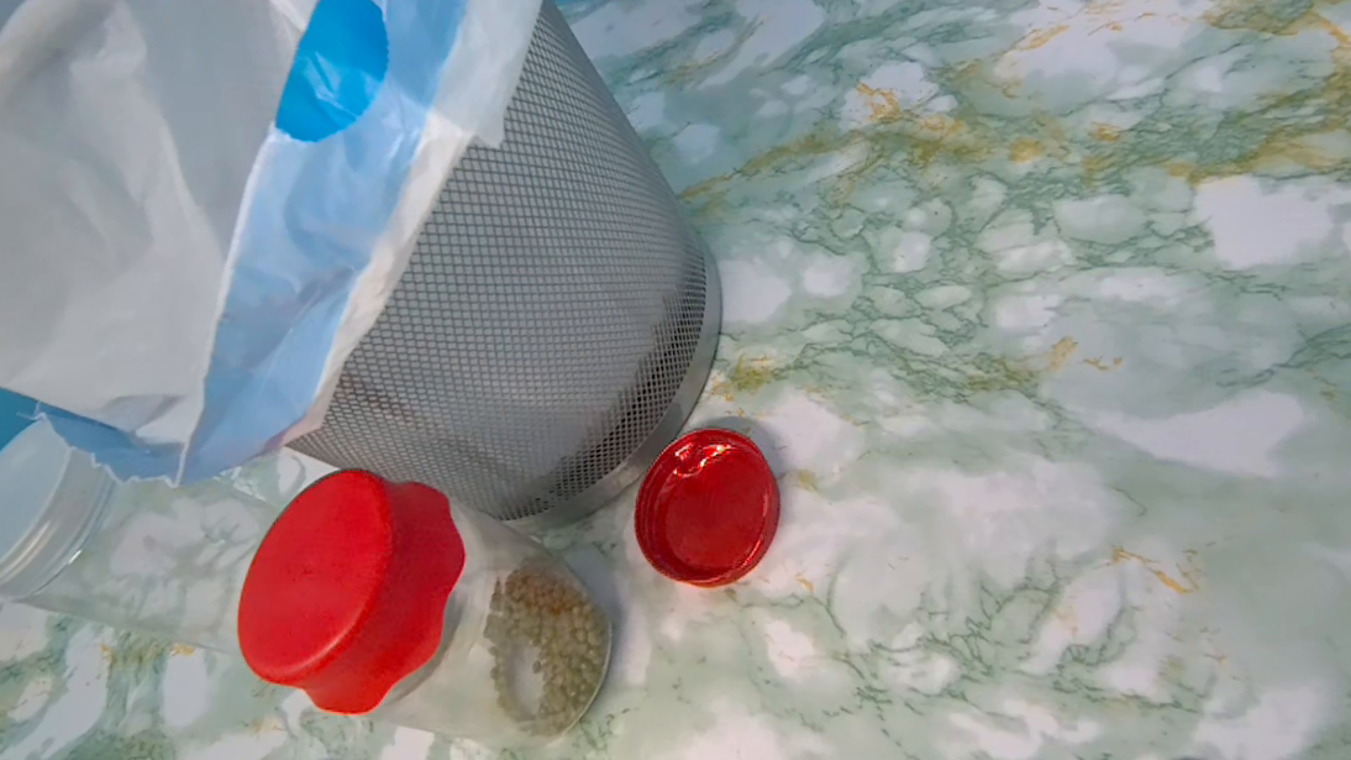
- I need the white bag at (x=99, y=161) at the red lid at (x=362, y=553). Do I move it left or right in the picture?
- right
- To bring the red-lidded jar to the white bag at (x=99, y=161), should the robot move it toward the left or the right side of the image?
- left
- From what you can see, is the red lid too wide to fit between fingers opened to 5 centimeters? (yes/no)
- yes
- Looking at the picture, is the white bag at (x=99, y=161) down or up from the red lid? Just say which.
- up
